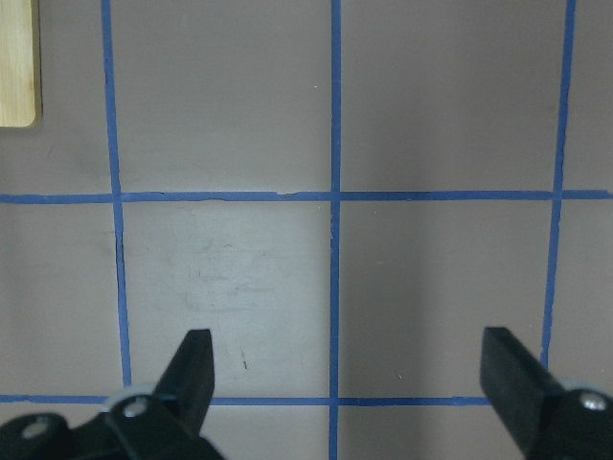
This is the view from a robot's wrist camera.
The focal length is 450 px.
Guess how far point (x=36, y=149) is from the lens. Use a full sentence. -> From the lens, point (x=36, y=149) is about 48.3 cm away.
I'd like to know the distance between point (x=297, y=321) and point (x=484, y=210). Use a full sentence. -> The segment joining point (x=297, y=321) and point (x=484, y=210) has a length of 24.0 cm.
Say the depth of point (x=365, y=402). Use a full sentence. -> In camera coordinates, point (x=365, y=402) has a depth of 52.0 cm.
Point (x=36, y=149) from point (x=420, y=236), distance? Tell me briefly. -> Straight-line distance, point (x=36, y=149) to point (x=420, y=236): 42.7 cm.
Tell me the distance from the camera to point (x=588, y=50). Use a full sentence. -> The distance from the camera to point (x=588, y=50) is 46.1 cm.
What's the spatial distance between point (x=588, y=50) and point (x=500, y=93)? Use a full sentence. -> Going straight from point (x=588, y=50) to point (x=500, y=93) covers 9.9 cm.
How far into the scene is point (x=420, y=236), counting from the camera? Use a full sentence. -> Seen from the camera, point (x=420, y=236) lies at a depth of 49.2 cm.
